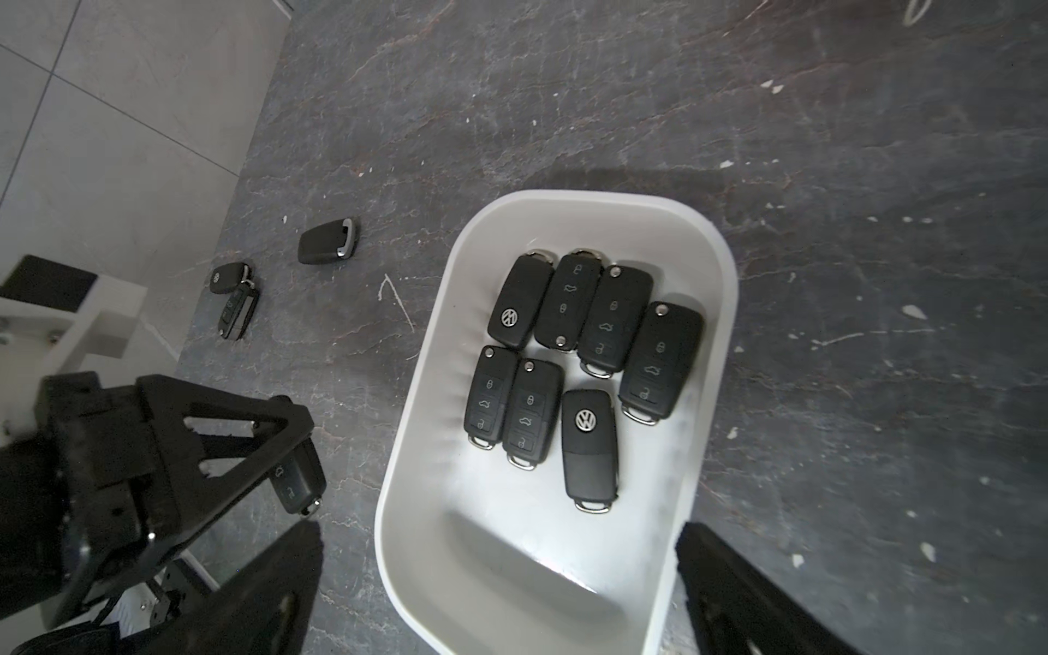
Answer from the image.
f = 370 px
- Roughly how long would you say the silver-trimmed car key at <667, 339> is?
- 0.070 m
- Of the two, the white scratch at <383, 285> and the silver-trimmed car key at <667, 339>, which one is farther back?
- The white scratch
